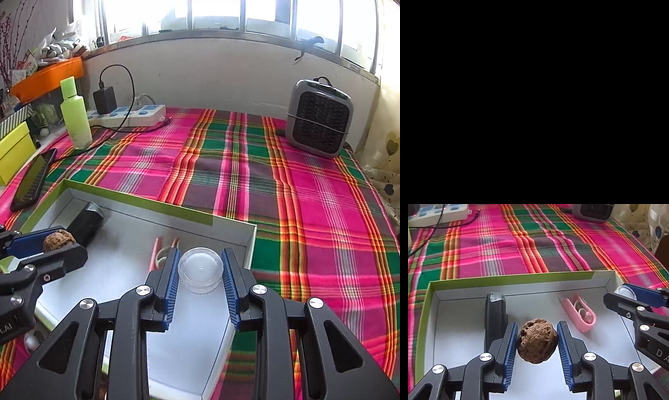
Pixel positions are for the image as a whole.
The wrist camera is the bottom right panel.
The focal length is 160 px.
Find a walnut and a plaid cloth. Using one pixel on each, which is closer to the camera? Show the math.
Walnut: at (537, 341), depth ≈ 10.0 cm
Plaid cloth: at (511, 243), depth ≈ 26.5 cm
Comparison: 10.0 < 26.5
Answer: walnut
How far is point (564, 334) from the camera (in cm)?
10.0
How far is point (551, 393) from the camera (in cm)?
12.8
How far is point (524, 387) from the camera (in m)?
0.129
